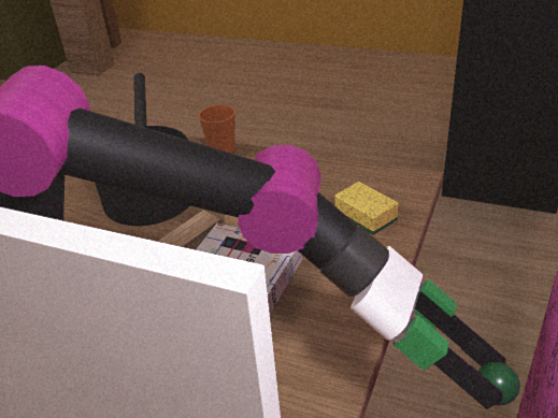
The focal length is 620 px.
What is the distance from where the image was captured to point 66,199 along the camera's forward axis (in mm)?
1097

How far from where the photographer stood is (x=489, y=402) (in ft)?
1.867

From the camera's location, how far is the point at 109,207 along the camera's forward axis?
1018 millimetres

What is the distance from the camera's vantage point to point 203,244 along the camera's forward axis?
912 mm

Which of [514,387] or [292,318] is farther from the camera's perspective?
[292,318]

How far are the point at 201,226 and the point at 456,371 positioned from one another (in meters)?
0.493

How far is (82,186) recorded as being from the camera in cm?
112.7

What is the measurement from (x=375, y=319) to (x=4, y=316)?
1.010 feet

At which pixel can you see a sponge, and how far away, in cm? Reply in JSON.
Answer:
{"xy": [367, 207], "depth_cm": 95.8}

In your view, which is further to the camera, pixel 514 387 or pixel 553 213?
pixel 553 213

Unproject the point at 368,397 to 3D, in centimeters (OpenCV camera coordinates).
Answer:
(10.5, 22.3, 74.0)

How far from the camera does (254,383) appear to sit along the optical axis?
0.322 m

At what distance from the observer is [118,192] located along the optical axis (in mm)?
980

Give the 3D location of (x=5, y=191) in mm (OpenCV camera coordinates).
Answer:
(-206, -13, 461)

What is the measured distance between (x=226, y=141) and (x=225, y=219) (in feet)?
0.637

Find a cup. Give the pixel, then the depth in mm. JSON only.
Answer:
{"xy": [219, 130], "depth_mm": 1122}

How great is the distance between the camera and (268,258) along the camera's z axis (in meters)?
0.877

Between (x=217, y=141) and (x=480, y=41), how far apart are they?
138.9 centimetres
